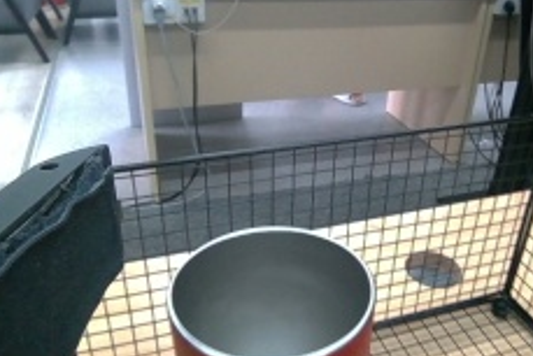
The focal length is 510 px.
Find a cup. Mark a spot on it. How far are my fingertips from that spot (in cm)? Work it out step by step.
Where the fingertips would meet: at (356, 167), depth ≈ 11.2 cm
Cup: at (273, 343), depth ≈ 25.4 cm
Forward = object depth − fingertip depth = 25.4 − 11.2 = 14.2 cm
Right of the fingertips ≈ -2.9 cm
Down from the fingertips ≈ 9.1 cm
Distance = √(forward² + right² + down²) = √(14.2² + (-2.9)² + 9.1²) = 17.1 cm
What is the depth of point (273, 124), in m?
2.270
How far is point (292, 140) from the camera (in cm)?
213.6
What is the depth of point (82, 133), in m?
2.070
